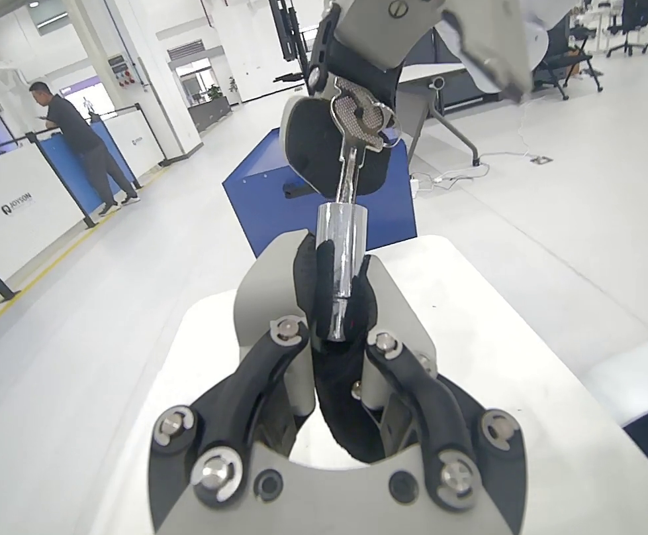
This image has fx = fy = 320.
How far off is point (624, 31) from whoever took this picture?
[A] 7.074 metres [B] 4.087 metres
B

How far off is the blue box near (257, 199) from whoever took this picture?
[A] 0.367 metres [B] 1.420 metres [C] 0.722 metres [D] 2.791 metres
C

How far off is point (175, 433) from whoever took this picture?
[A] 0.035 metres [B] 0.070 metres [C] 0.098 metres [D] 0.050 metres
B

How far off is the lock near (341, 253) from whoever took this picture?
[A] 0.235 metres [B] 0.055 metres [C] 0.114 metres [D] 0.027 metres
C

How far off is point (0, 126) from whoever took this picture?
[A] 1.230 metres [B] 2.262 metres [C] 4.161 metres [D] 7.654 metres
C

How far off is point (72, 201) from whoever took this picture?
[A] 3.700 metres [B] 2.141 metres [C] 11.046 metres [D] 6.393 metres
A

